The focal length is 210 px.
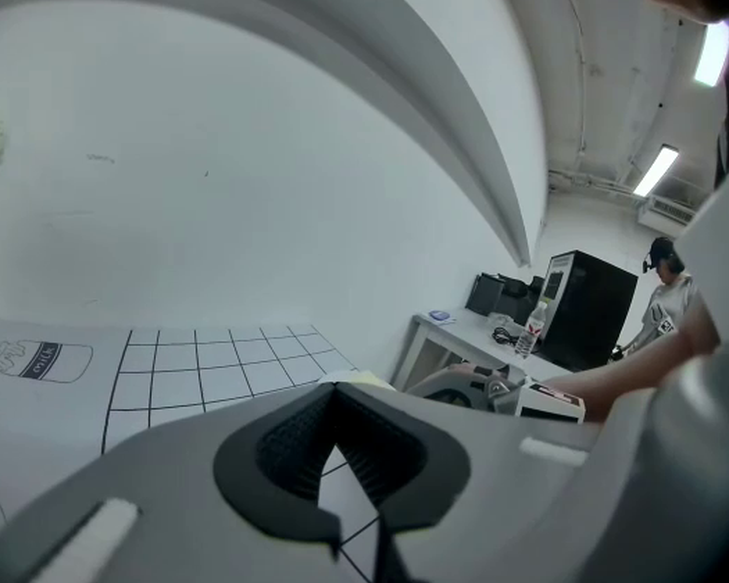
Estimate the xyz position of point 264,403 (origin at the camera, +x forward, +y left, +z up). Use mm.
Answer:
(79, 43, -50)

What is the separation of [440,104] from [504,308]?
65.86 inches

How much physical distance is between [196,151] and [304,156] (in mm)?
190

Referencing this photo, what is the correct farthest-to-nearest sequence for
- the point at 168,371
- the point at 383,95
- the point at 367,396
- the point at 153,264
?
the point at 383,95, the point at 153,264, the point at 168,371, the point at 367,396

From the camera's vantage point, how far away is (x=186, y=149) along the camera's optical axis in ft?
0.683

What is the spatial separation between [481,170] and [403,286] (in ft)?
2.162

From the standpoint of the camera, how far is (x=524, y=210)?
1207mm

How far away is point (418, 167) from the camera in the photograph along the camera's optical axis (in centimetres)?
56.0

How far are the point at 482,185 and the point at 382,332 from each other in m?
0.865

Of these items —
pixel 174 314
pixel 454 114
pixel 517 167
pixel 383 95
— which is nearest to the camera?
pixel 174 314

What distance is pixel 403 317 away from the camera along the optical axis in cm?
81.7

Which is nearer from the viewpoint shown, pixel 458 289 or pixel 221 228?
pixel 221 228

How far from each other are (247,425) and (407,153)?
2.103 ft

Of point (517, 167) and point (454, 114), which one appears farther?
point (517, 167)

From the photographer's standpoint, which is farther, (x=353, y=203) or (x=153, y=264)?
(x=353, y=203)

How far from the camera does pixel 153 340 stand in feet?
0.793

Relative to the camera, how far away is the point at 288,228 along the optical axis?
379mm

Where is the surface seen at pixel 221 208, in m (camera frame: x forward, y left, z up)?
(0.283, 0.232, 0.137)

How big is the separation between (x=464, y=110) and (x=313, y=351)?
0.763 m

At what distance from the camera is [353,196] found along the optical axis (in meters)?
0.452

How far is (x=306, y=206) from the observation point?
0.385 metres

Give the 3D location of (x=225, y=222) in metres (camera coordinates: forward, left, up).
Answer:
(0.296, 0.231, 0.116)

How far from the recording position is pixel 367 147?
0.422 meters
